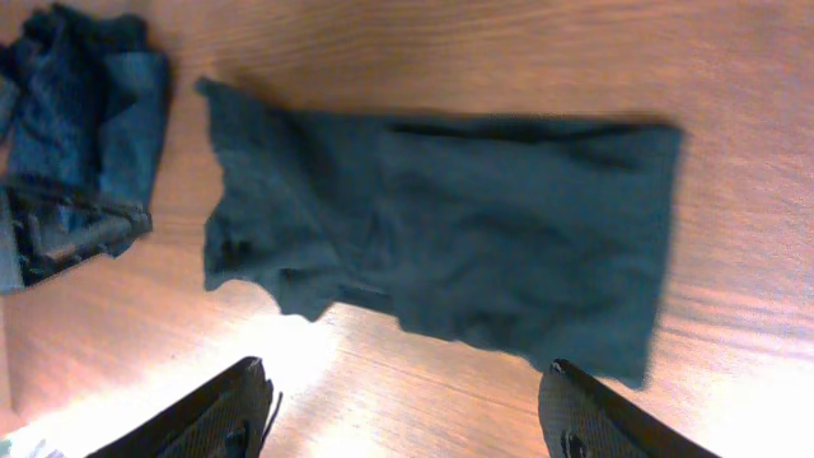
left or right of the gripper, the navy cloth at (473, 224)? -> Right.
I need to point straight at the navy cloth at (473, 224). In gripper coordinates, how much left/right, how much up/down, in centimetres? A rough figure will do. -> Right by 4 cm / down by 3 cm.
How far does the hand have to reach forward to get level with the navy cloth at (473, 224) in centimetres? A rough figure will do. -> 16 cm.
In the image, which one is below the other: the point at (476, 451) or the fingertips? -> The point at (476, 451).
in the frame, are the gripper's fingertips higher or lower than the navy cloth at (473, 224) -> Lower.
